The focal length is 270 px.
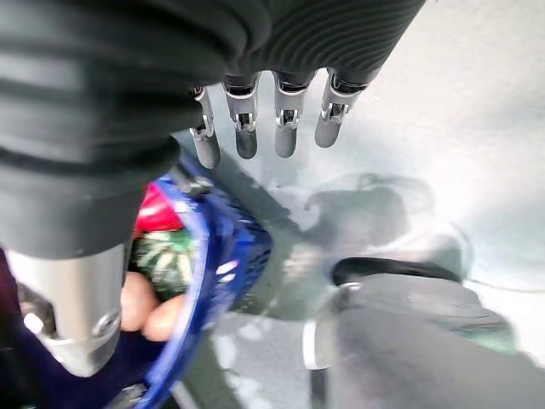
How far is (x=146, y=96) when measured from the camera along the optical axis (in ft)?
0.159

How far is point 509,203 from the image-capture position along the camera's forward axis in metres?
0.494

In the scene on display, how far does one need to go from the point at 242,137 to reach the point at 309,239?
46.3 cm

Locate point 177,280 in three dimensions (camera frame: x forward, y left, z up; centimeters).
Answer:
(44.7, 13.5, -10.4)

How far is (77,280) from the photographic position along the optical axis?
0.061 metres

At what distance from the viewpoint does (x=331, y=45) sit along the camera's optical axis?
3.18 inches

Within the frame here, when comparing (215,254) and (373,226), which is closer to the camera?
(215,254)

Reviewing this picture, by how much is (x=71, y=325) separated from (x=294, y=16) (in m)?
0.093

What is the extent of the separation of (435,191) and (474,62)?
0.266m

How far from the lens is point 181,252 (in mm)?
450

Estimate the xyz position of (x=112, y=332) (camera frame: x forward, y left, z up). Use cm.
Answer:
(7.9, 4.3, -3.4)

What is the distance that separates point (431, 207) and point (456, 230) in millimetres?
61

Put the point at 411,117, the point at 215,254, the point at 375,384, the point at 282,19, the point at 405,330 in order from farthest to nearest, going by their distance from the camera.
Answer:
the point at 411,117 → the point at 215,254 → the point at 405,330 → the point at 375,384 → the point at 282,19

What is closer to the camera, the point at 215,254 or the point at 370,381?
the point at 370,381

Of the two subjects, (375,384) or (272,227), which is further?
(272,227)

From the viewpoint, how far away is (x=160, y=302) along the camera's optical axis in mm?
444

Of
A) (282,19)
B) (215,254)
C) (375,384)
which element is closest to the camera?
(282,19)

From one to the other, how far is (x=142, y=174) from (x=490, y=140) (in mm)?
665

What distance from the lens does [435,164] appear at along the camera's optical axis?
53.8 centimetres

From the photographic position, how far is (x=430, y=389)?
0.370ft

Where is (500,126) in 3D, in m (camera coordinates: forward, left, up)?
(0.507, -0.455, 0.173)

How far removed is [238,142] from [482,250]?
552mm

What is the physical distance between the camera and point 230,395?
2.123ft
